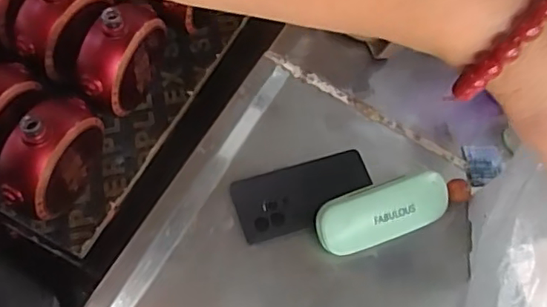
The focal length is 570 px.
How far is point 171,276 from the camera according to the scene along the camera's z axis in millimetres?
608

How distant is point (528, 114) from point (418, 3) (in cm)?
5.0

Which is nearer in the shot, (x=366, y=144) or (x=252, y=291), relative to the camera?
(x=252, y=291)

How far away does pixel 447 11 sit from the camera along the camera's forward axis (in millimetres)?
180

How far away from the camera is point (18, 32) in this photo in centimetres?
66.5

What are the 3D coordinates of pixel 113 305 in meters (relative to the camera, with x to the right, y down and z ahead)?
(-0.168, 0.160, 0.586)

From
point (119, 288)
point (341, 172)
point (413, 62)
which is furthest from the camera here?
point (413, 62)

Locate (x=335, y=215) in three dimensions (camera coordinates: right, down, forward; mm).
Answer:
(68, 68, 629)

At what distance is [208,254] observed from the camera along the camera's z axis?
62.5cm

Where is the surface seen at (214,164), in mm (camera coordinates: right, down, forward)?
(-70, 13, 661)

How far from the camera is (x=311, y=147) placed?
0.734 m

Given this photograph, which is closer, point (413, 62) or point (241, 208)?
point (241, 208)

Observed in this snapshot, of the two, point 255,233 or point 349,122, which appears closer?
point 255,233

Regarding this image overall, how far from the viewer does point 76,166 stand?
63.6 cm

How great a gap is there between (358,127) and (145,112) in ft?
0.929

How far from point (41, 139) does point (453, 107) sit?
512 millimetres

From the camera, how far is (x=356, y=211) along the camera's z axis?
2.057ft

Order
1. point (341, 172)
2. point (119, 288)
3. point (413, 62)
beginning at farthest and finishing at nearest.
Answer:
point (413, 62)
point (341, 172)
point (119, 288)

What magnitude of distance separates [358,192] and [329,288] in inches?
4.42

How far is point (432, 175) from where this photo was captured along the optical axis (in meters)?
0.660

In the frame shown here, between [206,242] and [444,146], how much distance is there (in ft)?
1.076

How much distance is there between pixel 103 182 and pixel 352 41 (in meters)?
0.374

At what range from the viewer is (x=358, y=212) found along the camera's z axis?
0.627 metres
